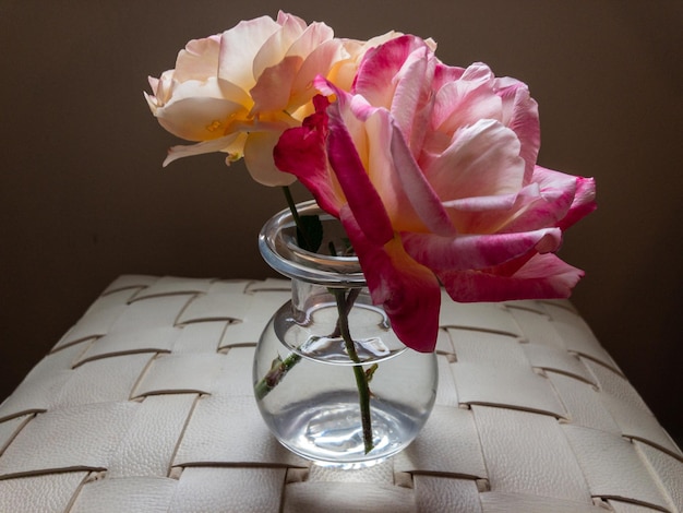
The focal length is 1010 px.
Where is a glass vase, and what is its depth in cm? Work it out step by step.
Pixel: (336, 357)
Edge pixels: (284, 211), (371, 462)
Size in the image = √((371 - 284)² + (462 - 211)²) = 266 px
Actual size ≈ 13.3 cm
Distance from the camera = focal length × actual size / size in the image = 1010 × 13.3 / 266 = 50.5 cm
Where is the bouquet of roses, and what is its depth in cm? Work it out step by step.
Pixel: (387, 159)
Edge pixels: (188, 48), (580, 271)
Size in the image = √((580 - 188)² + (271 - 48)²) = 451 px
Actual size ≈ 17.3 cm
Distance from the camera = focal length × actual size / size in the image = 1010 × 17.3 / 451 = 38.7 cm
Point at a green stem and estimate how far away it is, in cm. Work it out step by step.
Pixel: (357, 368)
Edge pixels: (337, 289), (372, 446)
Size in the image = √((372 - 337)² + (446 - 289)²) = 161 px
Actual size ≈ 7.5 cm
Distance from the camera = focal length × actual size / size in the image = 1010 × 7.5 / 161 = 47.0 cm
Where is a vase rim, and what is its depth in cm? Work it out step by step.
Pixel: (302, 258)
Edge pixels: (263, 225), (361, 287)
Size in the image = √((361 - 263)² + (287 - 225)²) = 116 px
Actual size ≈ 5.2 cm
Distance from the camera = focal length × actual size / size in the image = 1010 × 5.2 / 116 = 45.3 cm
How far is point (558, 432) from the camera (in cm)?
55.6
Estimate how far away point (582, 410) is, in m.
0.58
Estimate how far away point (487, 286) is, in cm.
38.1
